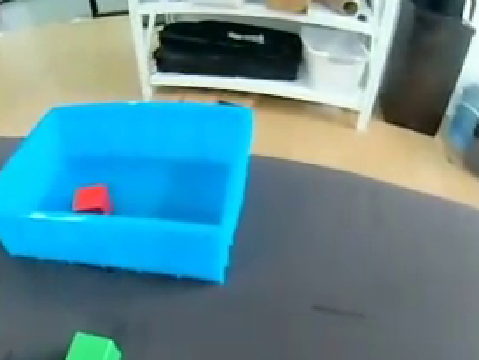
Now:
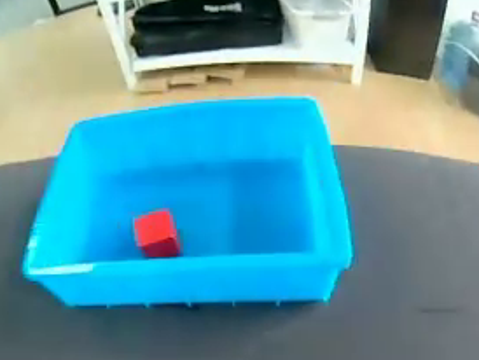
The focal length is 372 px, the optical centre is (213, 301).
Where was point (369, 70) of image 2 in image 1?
[377, 119]
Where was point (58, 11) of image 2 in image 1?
[96, 13]
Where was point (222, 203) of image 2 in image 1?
[158, 190]
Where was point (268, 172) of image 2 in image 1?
[207, 170]
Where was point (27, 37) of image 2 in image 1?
[61, 33]
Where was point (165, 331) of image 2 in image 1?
[79, 285]
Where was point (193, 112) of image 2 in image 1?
[146, 108]
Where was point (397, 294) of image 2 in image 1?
[297, 288]
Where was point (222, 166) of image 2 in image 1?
[169, 161]
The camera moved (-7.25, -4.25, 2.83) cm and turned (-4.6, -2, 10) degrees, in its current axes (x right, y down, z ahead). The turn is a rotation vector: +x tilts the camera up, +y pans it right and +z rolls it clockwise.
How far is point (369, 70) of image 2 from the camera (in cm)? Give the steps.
Match in image 1: (377, 119)
Lens distortion: too large to triangulate
Estimated depth ≈ 147.7 cm
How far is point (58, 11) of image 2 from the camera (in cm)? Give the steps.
Match in image 1: (96, 13)
Lens distortion: too large to triangulate
Estimated depth ≈ 231.6 cm
